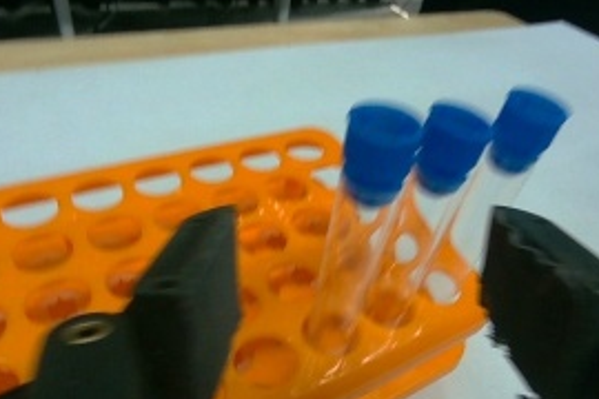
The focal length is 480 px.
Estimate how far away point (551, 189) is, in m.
0.318
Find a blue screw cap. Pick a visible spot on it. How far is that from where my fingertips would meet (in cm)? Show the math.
Where the fingertips would meet: at (358, 258), depth ≈ 11.4 cm
Blue screw cap: at (384, 136), depth ≈ 9.8 cm
Ahead = object depth - fingertip depth = 9.8 - 11.4 = -1.6 cm
Right of the fingertips ≈ 0.4 cm
Down from the fingertips ≈ -2.6 cm
Total distance = sqrt(ahead^2 + right^2 + down^2) = sqrt((-1.6)^2 + 0.4^2 + (-2.6)^2) = 3.1 cm
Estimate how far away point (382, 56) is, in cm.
44.3
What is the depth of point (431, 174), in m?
0.120
